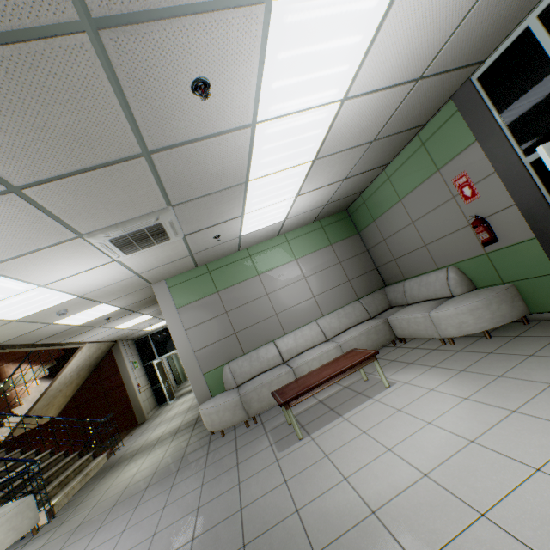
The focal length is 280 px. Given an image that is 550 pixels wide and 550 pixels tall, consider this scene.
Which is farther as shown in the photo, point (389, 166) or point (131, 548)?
point (389, 166)

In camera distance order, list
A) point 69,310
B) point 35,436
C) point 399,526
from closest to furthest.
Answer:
point 399,526, point 69,310, point 35,436

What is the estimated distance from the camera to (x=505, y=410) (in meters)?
2.43

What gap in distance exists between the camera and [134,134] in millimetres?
2113

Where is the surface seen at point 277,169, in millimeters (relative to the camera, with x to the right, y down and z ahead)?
(28, -1365, 3564)

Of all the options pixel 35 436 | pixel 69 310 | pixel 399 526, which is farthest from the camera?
pixel 35 436

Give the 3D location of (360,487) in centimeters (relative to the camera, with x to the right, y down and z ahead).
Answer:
(72, 179, 231)

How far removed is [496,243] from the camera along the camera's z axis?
401 centimetres

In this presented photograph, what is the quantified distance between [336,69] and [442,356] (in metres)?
4.02

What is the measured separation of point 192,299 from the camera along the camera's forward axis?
6.02m

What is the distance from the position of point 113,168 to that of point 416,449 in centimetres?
361

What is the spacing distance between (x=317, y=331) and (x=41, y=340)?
6.30 meters

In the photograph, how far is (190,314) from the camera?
19.5ft

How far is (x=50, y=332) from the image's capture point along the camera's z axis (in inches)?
235

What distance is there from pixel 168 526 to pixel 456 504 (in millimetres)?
2939

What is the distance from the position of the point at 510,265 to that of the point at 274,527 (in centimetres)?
439

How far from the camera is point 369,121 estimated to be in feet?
11.2

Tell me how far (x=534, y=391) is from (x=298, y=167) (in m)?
3.49

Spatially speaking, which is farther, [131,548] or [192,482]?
[192,482]

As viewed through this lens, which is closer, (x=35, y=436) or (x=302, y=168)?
(x=302, y=168)

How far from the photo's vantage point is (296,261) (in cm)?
661

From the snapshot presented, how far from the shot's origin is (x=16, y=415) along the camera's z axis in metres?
7.15

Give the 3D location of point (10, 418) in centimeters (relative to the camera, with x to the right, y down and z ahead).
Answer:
(-741, 404, 771)
